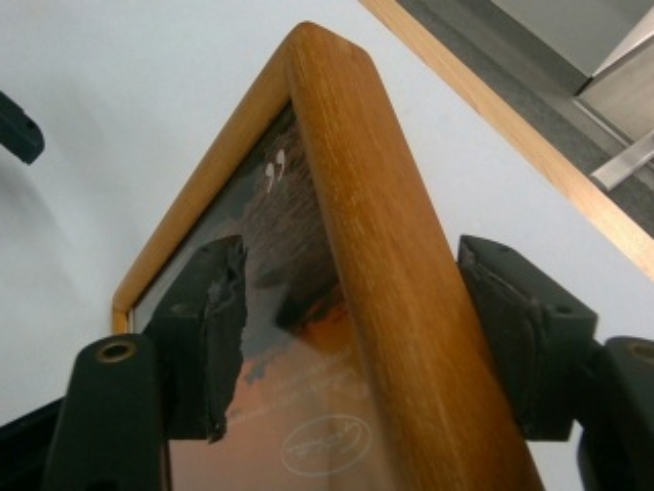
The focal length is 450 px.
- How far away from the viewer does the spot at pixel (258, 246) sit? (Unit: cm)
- It's 11.5 cm away.
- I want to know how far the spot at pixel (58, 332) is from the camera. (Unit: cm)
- It's roughly 21.0 cm from the lens.
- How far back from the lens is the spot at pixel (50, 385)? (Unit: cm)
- 19.8 cm.
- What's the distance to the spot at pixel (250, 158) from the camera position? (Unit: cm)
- About 12.7 cm.
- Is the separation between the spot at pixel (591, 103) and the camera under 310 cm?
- yes
